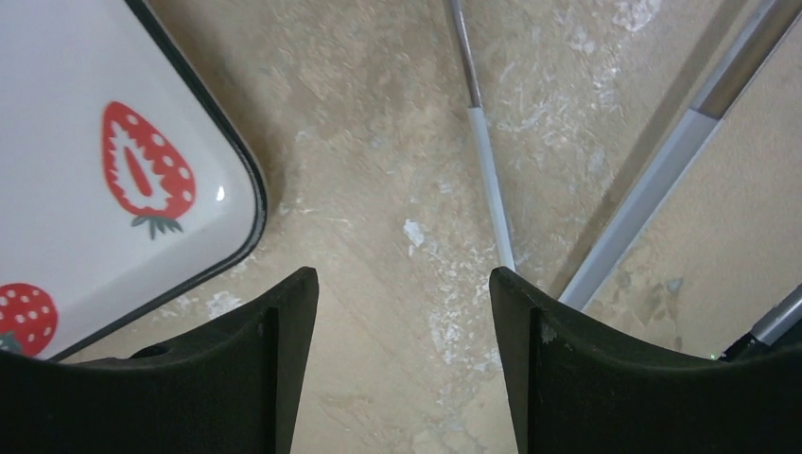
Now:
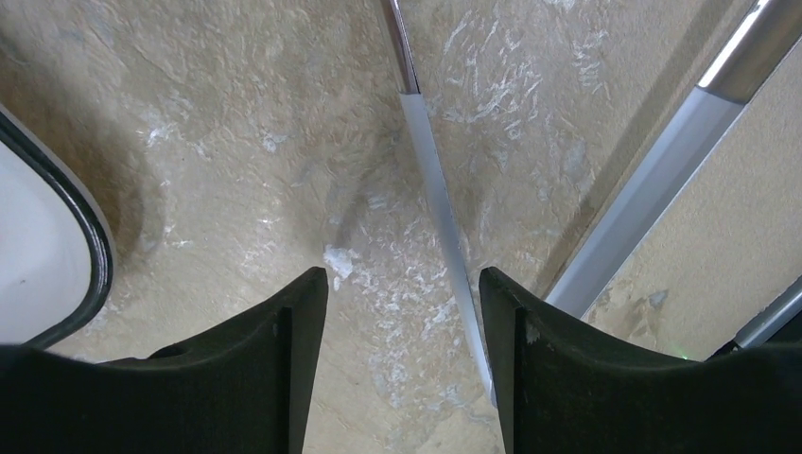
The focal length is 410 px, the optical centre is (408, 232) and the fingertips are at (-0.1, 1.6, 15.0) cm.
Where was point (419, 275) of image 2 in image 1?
[474, 248]
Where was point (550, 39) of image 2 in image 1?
[576, 73]
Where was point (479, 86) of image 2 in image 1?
[523, 106]
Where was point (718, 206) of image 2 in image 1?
[722, 206]
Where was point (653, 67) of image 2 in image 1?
[657, 94]
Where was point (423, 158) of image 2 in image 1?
[481, 158]
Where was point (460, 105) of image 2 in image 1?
[509, 119]
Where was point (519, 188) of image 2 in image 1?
[553, 183]
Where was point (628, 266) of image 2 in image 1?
[645, 253]
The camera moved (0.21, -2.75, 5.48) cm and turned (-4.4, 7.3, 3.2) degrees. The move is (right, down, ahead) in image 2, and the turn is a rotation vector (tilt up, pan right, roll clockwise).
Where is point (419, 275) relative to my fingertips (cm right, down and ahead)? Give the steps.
In image 1: (474, 248)
Lens distortion: small
With the camera's turn undone = (474, 248) rotated by (4.4, -7.3, -3.2) degrees = (421, 214)
Shift in y = 214 - 275 = -61 px
Pixels from centre = 214 - 232 = -18 px
Depth = (focal length * move down - pixels from centre * move ahead) / shift = (410 * (-2.75) - (-18) * 5.48) / (-61) = (-1127.5 - (-98.64)) / (-61) = -1028.86 / (-61) = 16.9 cm
Right of the camera = (x - centre x) * depth / focal length = (419 - 408) * 16.9 / 410 = 0.5 cm
Down from the camera = (y - centre y) * depth / focal length = (275 - 232) * 16.9 / 410 = 1.8 cm
From the fingertips = (right, down, depth) - fingertips = (0.5, 1.8, 16.9) - (-0.1, 1.6, 15.0) = (0.6, 0.2, 1.9) cm
Between the fingers? maybe
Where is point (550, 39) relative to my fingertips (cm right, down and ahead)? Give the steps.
In image 1: (576, 73)
Lens distortion: small
With the camera's turn undone = (576, 73) rotated by (4.4, -7.3, -3.2) degrees = (512, 35)
Shift in x = 512 - 550 = -38 px
Pixels from centre = 512 - 408 = 104 px
Depth = (focal length * move right - pixels from centre * move ahead) / shift = (410 * 0.21 - 104 * 5.48) / (-38) = (86.1 - 569.92) / (-38) = -483.82 / (-38) = 12.7 cm
Right of the camera ≈ 4.5 cm
Down from the camera ≈ -6.1 cm
From the fingertips = (right, down, depth) - fingertips = (4.5, -6.1, 12.7) - (-0.1, 1.6, 15.0) = (4.6, -7.7, -2.3) cm
Between the fingers? no
